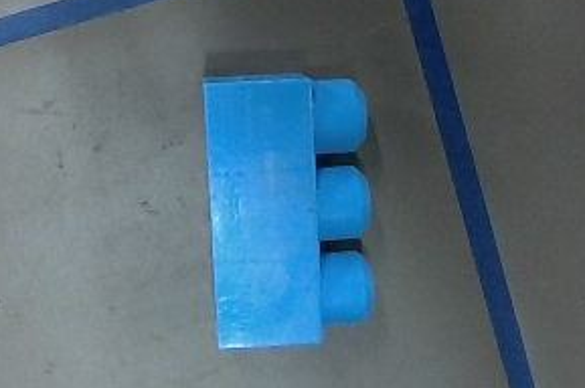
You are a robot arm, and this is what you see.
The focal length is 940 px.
Need the blue block's length.
A. 2 in
B. 4 in
B.
To grasp the blue block, what opening width is needed?
A. 5 in
B. 3 in
C. 2 in
C.
At what distance from the camera does the blue block appear?
A. 13 in
B. 31 in
C. 20 in
D. 8 in
A.
